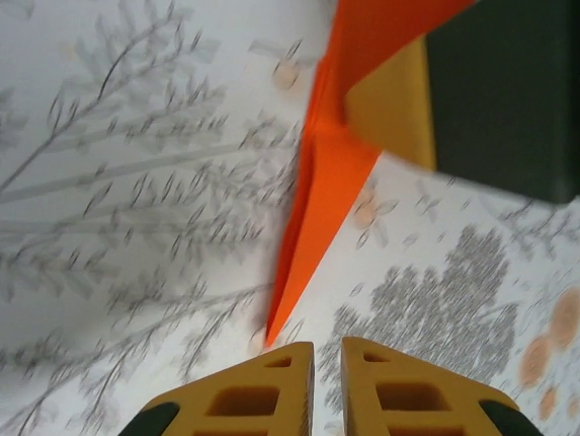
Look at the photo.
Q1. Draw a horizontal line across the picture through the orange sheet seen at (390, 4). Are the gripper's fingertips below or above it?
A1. The gripper's fingertips appear below the orange sheet seen at (390, 4) in the picture.

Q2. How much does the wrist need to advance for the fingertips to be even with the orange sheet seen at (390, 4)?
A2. Roughly 3.9 inches.

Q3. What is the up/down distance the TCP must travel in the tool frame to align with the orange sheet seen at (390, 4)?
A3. That's 3.1 inches up, gripper frame.

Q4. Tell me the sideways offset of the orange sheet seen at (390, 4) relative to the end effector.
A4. Something like 0.9 inches right.

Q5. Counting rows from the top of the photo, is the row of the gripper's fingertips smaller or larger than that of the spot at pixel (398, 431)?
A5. The row number is smaller for the gripper's fingertips.

